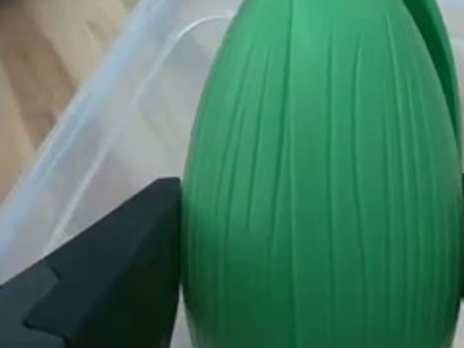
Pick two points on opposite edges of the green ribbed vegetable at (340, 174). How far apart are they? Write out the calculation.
Physical span: about 4.0 cm
Opposite edges: (185, 174), (459, 174)
Span in the image = 459 - 185 = 274 px
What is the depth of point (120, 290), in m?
0.071
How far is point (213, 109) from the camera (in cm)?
9.3
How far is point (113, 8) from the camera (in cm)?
34.1
